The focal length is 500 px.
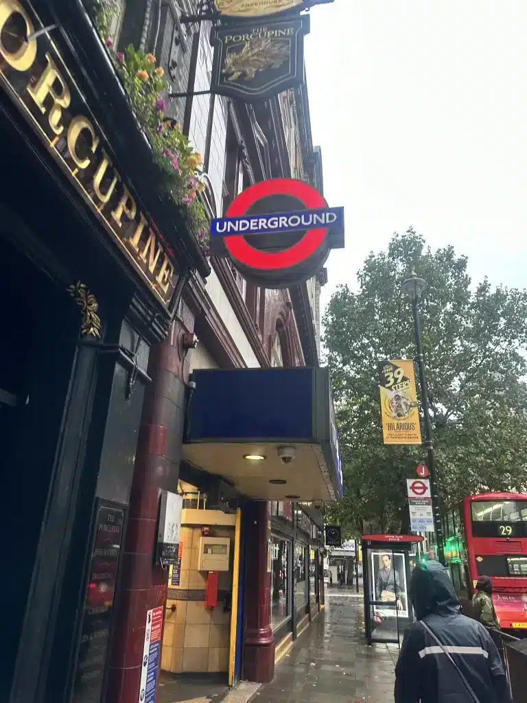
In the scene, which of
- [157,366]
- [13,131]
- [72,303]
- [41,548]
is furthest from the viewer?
[157,366]

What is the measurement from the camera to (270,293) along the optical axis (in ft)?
46.5

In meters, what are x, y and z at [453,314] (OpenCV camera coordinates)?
(8.71, -1.71, 23.09)

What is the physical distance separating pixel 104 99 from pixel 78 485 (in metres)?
3.00

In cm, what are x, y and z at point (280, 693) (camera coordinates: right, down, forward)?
(31, 599, 884)

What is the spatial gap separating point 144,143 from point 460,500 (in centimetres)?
1783

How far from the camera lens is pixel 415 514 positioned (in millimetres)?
12695

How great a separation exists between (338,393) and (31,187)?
20.6m

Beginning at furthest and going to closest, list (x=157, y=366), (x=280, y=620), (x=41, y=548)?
(x=280, y=620), (x=157, y=366), (x=41, y=548)

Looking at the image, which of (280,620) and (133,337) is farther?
(280,620)

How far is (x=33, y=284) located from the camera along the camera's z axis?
14.0 feet

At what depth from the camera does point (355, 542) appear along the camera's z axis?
4394 centimetres

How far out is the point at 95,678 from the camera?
13.2ft

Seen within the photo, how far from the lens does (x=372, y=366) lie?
75.8 feet

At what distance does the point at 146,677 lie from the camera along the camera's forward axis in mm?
4773

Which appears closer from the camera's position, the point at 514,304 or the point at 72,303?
the point at 72,303

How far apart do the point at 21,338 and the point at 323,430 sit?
3.28m

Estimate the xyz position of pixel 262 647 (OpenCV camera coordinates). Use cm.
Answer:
(-2, 569, 972)

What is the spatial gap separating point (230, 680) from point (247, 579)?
174cm

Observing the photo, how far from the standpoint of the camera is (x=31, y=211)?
3.67 metres

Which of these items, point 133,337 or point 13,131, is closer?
point 13,131

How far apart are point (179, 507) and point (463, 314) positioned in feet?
67.4

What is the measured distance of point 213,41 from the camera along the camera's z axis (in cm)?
694
